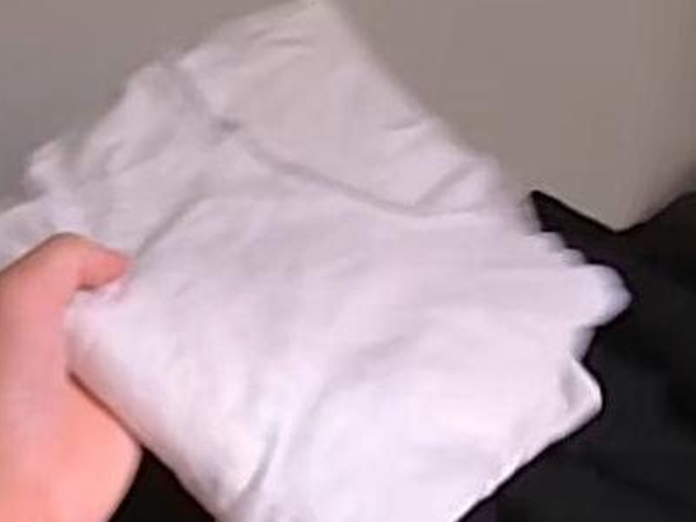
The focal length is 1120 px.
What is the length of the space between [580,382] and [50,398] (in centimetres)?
25.5

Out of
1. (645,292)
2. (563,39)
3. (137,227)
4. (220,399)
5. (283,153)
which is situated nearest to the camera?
(220,399)

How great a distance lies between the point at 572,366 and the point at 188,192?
0.608 feet

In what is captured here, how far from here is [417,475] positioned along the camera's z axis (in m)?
0.417

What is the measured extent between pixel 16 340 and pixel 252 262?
0.126m

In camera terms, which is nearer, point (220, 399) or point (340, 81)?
point (220, 399)

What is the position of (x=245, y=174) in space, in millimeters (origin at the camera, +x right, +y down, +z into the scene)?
(-47, -39, 510)

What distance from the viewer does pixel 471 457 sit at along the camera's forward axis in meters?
0.441

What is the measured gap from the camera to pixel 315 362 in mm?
418

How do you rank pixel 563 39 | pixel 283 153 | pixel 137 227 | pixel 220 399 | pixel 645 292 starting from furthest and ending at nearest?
1. pixel 563 39
2. pixel 645 292
3. pixel 283 153
4. pixel 137 227
5. pixel 220 399

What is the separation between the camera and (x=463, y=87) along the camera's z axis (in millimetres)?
766

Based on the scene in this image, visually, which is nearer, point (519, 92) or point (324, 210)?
point (324, 210)

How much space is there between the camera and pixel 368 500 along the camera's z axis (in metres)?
0.398

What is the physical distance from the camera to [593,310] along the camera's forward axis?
1.688 feet

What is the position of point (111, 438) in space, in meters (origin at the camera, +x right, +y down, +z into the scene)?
(-0.082, 0.062, 0.380)

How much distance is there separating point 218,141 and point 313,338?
128 mm

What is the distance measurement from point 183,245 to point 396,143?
133 millimetres

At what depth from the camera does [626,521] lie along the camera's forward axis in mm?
509

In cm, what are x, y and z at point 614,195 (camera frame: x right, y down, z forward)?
(17.2, -4.2, 76.6)

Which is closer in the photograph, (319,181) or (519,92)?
(319,181)

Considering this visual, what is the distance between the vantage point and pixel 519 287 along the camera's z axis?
509mm

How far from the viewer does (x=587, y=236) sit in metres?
0.769

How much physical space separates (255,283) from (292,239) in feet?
0.143
